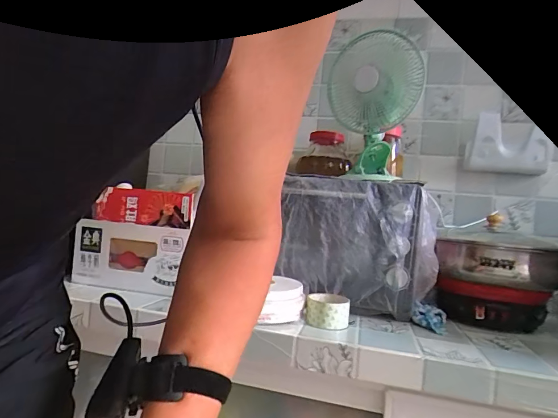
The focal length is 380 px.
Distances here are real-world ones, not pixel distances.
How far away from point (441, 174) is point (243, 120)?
857 millimetres

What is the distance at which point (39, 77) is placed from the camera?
24.6 cm

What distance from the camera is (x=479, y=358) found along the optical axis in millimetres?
600

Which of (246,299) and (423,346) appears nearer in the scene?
(246,299)

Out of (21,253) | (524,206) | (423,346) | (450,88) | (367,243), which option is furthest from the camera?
(450,88)

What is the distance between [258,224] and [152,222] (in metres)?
0.533

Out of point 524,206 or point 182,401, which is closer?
point 182,401

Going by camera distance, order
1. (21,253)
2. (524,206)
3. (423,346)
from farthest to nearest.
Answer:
(524,206), (423,346), (21,253)

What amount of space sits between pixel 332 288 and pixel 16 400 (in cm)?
54.8

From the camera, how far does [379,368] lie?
24.49 inches

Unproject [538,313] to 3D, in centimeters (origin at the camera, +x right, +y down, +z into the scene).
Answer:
(50.2, 20.2, 73.5)

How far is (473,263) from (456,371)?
10.97 inches

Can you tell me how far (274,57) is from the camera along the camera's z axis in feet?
0.847

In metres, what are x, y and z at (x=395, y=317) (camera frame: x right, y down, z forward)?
(0.234, 0.218, 0.761)

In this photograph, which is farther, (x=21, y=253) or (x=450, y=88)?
(x=450, y=88)

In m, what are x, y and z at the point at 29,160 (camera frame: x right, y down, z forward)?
(-0.165, -0.032, 0.251)

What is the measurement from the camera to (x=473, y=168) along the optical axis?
92.1 cm

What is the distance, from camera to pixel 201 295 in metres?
0.341

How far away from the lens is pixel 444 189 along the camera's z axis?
3.276ft

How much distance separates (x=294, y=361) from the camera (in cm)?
61.0

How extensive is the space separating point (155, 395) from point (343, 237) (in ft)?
1.673

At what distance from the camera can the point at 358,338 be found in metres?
0.632

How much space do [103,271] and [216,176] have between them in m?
0.620
